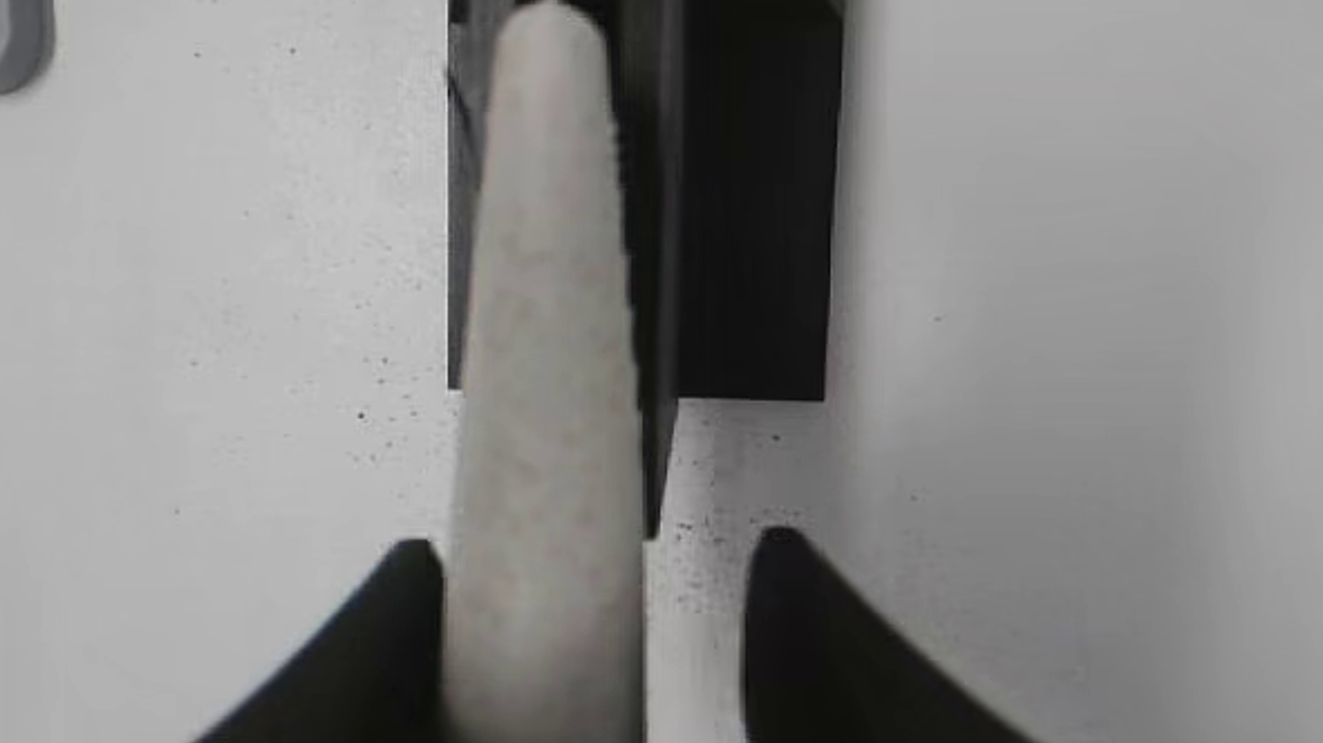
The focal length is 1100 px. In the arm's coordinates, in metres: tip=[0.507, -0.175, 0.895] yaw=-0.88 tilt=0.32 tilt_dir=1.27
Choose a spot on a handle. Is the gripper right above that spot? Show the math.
Handle: pixel (545, 459)
Where the gripper would land: (600, 622)
Error right in the picture: about 0.000 m
Error up in the picture: about 0.026 m
Picture right, in the arm's axes = (cos(yaw), sin(yaw)) = (cos(-0.88), sin(-0.88)) = (0.637, -0.771)
Picture up, in the arm's axes = (-sin(yaw), cos(yaw)) = (0.771, 0.637)
Move = error right * picture right + error up * picture up = 0.000 * (0.637, -0.771) + 0.026 * (0.771, 0.637) = (0.020, 0.017) m
Target = tip + move = (0.507, -0.175) + (0.020, 0.017) = (0.527, -0.158) m
Distance to move = sqrt(0.020^2 + 0.017^2) = 0.026 m
Lined up (within 0.02 m)? 0.026 >= 0.02, so no
